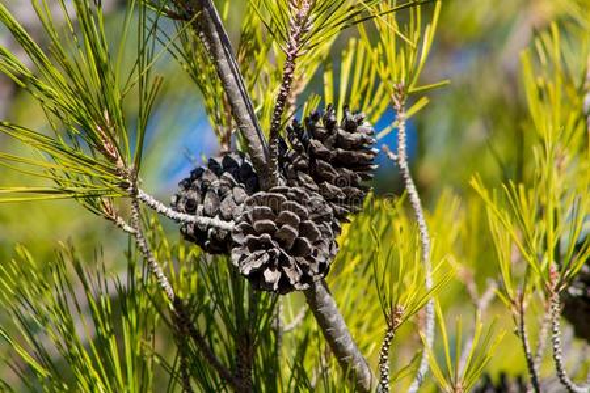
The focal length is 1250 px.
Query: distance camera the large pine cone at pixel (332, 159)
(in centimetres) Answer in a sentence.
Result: The estimated depth of the large pine cone at pixel (332, 159) from the camera is 70.5 cm.
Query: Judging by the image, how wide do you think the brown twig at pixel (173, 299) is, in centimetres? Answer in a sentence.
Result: The real-world width of the brown twig at pixel (173, 299) is close to 0.6 cm.
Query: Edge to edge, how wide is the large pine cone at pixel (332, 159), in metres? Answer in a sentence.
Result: The real-world width of the large pine cone at pixel (332, 159) is close to 0.055 m.
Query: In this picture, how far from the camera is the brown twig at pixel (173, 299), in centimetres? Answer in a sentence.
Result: Seen from the camera, the brown twig at pixel (173, 299) lies at a depth of 75.4 cm.
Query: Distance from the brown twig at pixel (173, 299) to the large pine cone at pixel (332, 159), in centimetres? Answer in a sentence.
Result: distance from the large pine cone at pixel (332, 159) to the brown twig at pixel (173, 299) is roughly 13.5 cm
